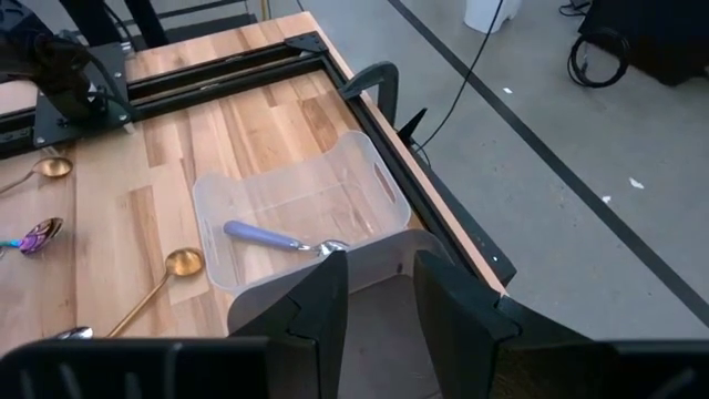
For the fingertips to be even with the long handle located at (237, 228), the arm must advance 286 mm.
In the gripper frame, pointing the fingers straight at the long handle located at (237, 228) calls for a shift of 144 mm to the left and 123 mm down.
